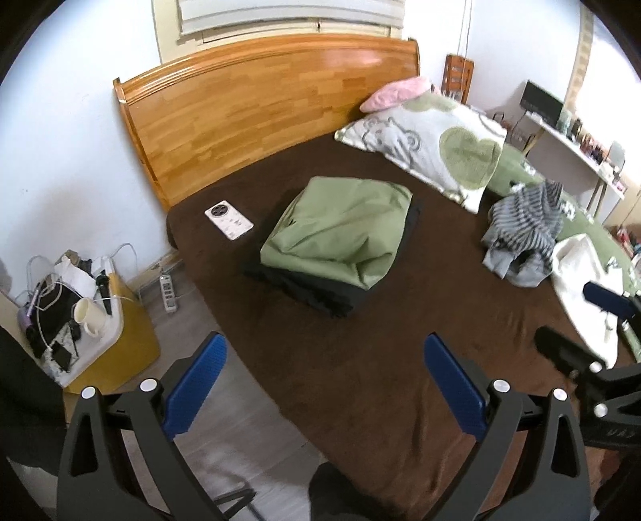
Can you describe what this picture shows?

A bedroom seen from above, with folded and crumpled clothes on a brown-covered bed, a cluttered bedside table, a desk in the background, and black and blue gripper parts along the edges.

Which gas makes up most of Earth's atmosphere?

Nitrogen

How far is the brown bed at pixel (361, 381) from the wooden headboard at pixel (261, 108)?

approx. 87.5 centimetres

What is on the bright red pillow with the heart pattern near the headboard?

The pillow with the heart is mostly white, not bright red, and the heart on it is green.

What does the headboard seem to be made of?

It seems to be made of wood.

